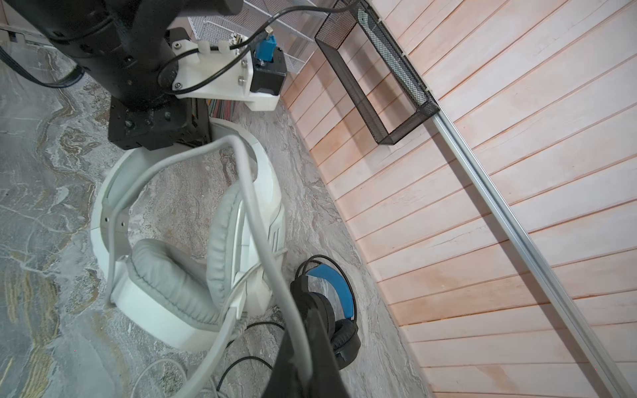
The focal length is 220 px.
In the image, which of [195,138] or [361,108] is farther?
[361,108]

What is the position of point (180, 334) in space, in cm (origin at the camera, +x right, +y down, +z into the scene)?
(-9.0, 9.7, 16.4)

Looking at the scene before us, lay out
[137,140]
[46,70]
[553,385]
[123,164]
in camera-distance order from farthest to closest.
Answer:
[553,385], [46,70], [123,164], [137,140]

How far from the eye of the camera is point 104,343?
29.3cm

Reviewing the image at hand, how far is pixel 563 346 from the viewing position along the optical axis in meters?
0.479

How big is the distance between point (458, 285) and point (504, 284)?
0.307ft

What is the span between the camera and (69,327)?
28.1 centimetres

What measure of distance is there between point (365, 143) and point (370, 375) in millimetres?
584

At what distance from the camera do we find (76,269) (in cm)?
30.8

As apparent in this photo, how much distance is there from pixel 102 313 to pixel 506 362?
84.4 centimetres

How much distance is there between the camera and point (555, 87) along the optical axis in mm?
438

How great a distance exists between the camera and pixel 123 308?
0.166 metres

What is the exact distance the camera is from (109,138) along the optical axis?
0.174 metres

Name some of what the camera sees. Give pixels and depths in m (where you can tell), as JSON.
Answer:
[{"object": "white headphones", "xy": [161, 275], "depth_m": 0.179}, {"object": "grey-white cable", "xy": [248, 193]}]

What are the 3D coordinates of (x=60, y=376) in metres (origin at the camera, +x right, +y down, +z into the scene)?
(-0.284, 0.201, 0.260)

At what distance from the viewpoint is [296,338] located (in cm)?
6.9

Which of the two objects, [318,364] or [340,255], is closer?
[318,364]

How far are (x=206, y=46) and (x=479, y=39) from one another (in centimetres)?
61.3
